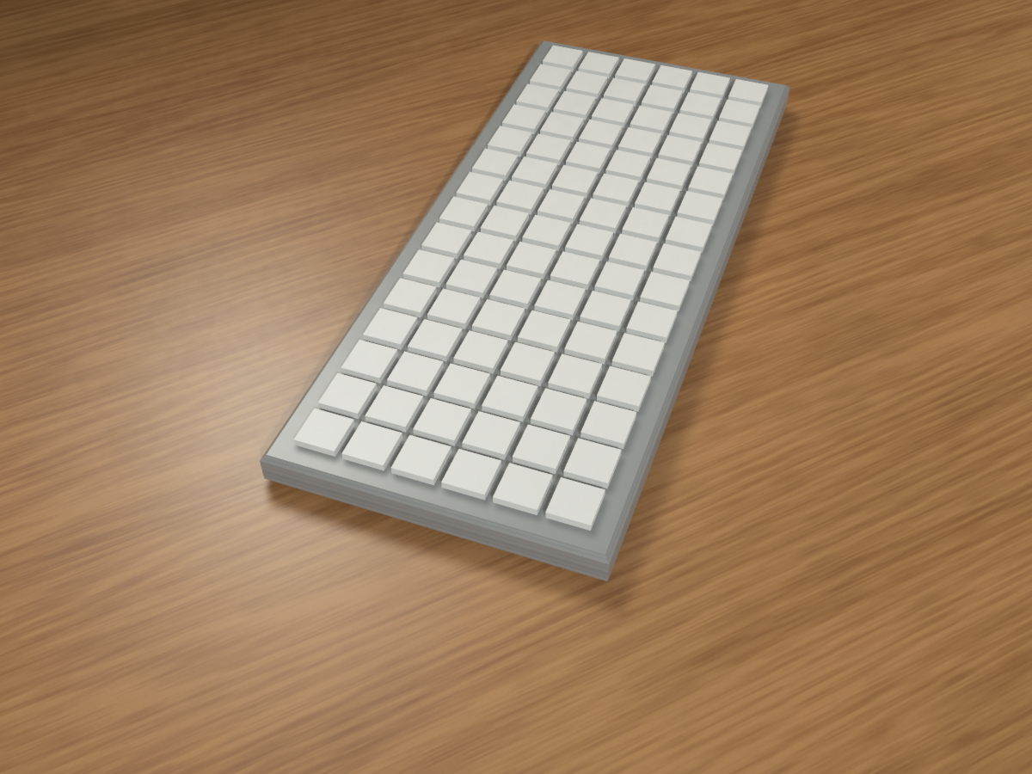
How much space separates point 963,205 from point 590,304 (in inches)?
7.59

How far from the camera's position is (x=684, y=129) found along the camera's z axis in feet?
1.787

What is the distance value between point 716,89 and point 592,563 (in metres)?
0.280

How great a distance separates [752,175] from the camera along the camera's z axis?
0.526 meters

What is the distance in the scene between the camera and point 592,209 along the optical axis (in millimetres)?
505

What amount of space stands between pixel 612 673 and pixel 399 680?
0.221 feet

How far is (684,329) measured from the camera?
0.457 m

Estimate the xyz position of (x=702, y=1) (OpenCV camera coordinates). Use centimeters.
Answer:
(10.5, -21.8, 66.0)

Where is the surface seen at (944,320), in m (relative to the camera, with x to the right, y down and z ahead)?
(0.176, -0.027, 0.479)

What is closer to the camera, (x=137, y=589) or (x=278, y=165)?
(x=137, y=589)

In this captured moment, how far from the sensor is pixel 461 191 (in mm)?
514

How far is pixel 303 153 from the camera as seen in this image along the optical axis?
1.849ft

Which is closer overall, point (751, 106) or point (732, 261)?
point (732, 261)

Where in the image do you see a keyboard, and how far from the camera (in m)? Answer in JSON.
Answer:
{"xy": [542, 311], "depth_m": 0.464}

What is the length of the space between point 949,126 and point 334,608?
0.386m

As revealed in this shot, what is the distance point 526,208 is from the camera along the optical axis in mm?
506

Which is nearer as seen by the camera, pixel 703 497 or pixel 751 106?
pixel 703 497

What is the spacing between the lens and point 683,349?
45.0 centimetres
